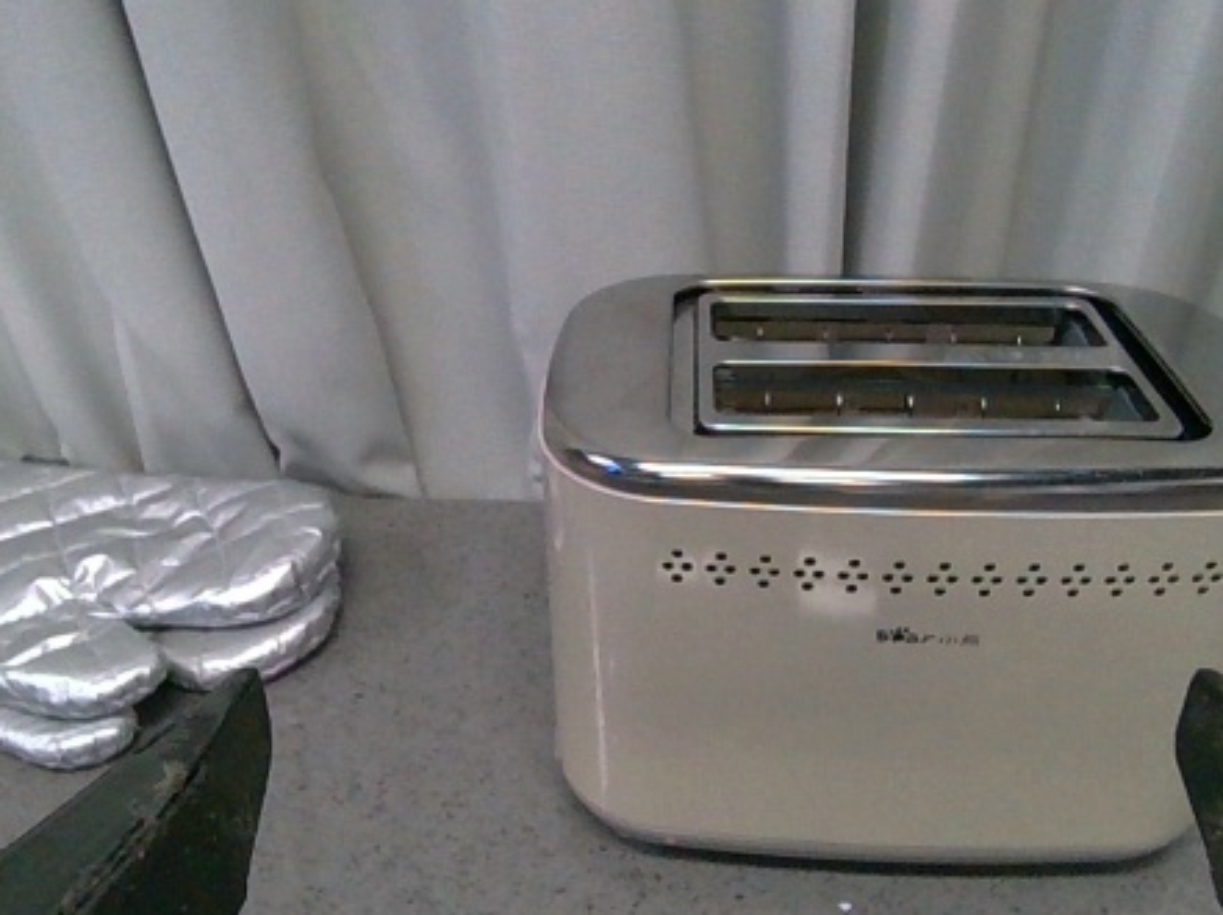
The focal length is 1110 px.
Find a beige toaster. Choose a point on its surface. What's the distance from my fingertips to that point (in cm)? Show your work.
Where the fingertips would meet: pixel (697, 699), depth: about 10.0 cm
Beige toaster: pixel (908, 547), depth: about 32.6 cm
Ahead = object depth - fingertip depth = 32.6 - 10.0 = 22.6 cm
Right of the fingertips: about 8.0 cm
Down from the fingertips: about 0.6 cm
Distance = sqrt(ahead^2 + right^2 + down^2) = sqrt(22.6^2 + 8.0^2 + 0.6^2) = 24.0 cm
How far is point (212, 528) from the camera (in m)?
0.543
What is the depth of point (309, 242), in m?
0.554
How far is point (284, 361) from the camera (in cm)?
58.1
